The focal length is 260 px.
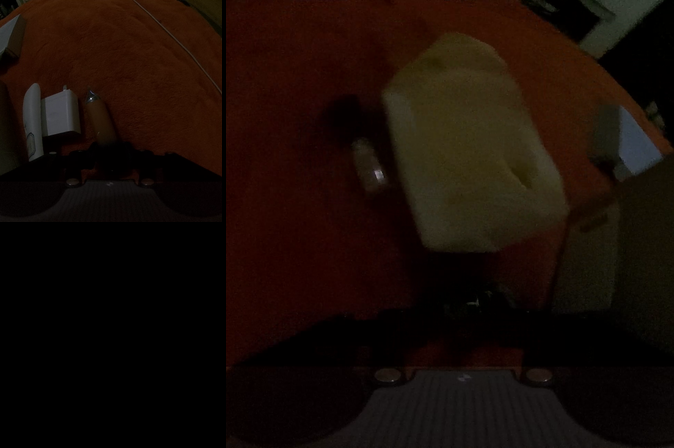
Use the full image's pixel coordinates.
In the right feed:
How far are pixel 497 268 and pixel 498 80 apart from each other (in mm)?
141

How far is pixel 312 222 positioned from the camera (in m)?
0.162

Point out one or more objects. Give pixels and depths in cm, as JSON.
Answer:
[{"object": "small shiny tube", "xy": [368, 165], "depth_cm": 18.7}, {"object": "red cloth", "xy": [276, 156], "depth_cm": 16.6}]

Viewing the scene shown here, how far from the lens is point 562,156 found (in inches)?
11.62

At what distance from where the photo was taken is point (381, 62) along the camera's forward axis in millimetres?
244

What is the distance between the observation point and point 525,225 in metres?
0.152

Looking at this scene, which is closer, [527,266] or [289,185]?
[289,185]

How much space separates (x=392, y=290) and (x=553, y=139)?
0.883ft

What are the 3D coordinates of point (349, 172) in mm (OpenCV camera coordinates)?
(-77, -40, 186)

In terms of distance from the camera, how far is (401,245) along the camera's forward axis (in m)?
0.181

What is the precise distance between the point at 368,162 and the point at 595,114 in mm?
426

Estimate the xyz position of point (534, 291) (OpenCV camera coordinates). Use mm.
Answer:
(71, 57, 205)

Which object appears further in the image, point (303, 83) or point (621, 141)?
point (621, 141)

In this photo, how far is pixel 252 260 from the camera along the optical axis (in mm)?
137

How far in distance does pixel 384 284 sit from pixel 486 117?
0.419 feet

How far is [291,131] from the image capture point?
17.8 cm

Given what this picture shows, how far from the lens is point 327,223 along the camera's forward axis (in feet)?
0.546

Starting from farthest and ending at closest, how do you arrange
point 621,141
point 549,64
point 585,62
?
1. point 585,62
2. point 549,64
3. point 621,141
